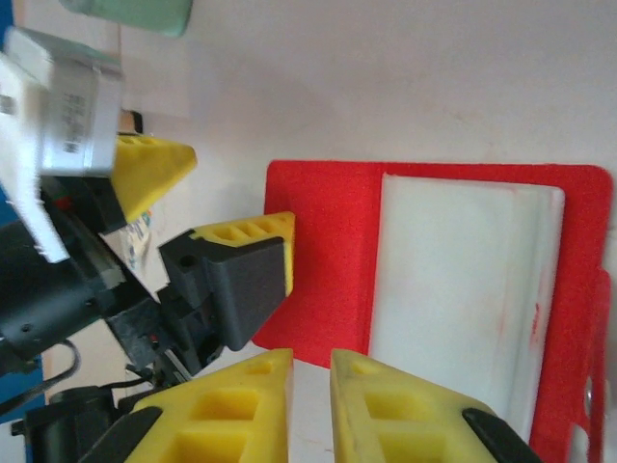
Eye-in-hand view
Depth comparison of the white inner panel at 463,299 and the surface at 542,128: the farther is the white inner panel at 463,299.
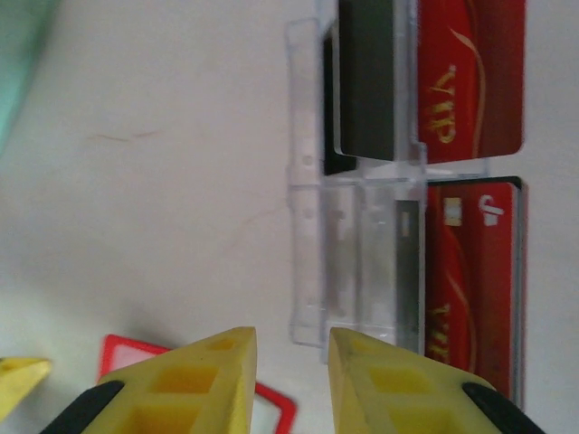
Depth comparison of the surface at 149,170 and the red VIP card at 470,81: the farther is the surface at 149,170.
